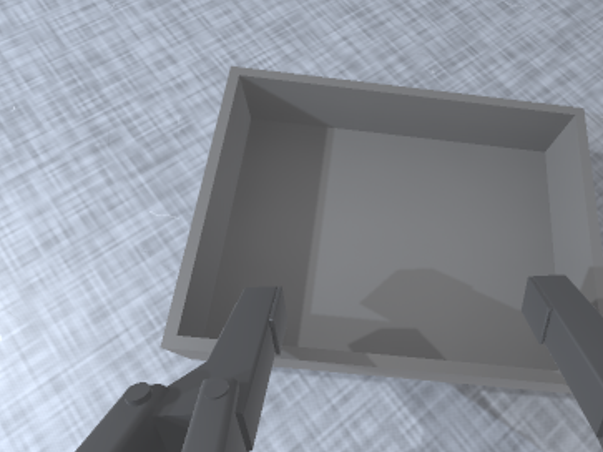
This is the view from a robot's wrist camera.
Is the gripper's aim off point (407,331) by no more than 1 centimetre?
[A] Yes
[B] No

B

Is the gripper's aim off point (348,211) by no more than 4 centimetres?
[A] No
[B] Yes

B

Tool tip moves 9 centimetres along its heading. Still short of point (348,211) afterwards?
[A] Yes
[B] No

B

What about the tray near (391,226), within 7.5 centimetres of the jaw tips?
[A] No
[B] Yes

B

